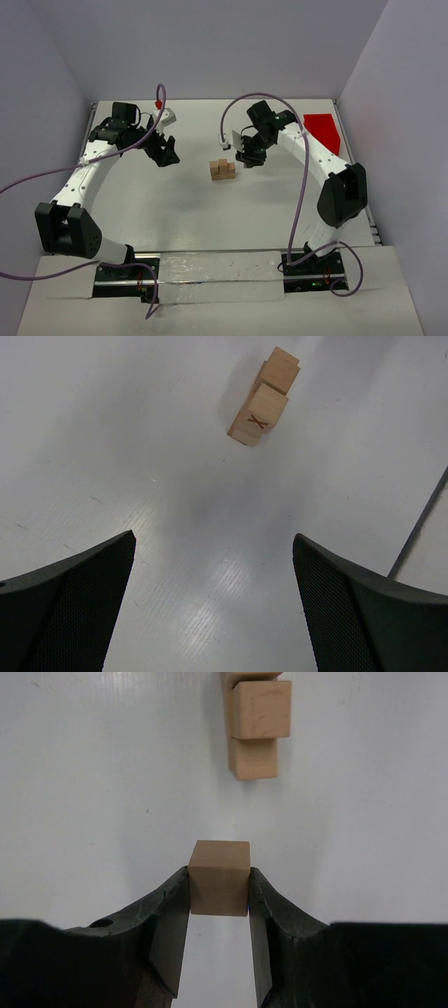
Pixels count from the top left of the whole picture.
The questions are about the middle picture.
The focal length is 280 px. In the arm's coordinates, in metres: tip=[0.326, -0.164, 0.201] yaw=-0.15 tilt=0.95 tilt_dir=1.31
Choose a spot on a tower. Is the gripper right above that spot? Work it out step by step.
Tower: at (262, 399)
Going straight down, the gripper lands at: (197, 528)
Error right in the picture ~ 0.055 m
Error up in the picture ~ 0.123 m
Picture right, in the arm's axes = (cos(yaw), sin(yaw)) = (cos(-0.15), sin(-0.15)) = (0.989, -0.149)
Picture up, in the arm's axes = (-sin(yaw), cos(yaw)) = (0.149, 0.989)
Move = error right * picture right + error up * picture up = 0.055 * (0.989, -0.149) + 0.123 * (0.149, 0.989) = (0.073, 0.113) m
Goal = tip + move = (0.326, -0.164) + (0.073, 0.113) = (0.399, -0.051) m
Distance to move = sqrt(0.073**2 + 0.113**2) = 0.135 m
Lined up (within 0.02 m)? 0.135 >= 0.02, so no
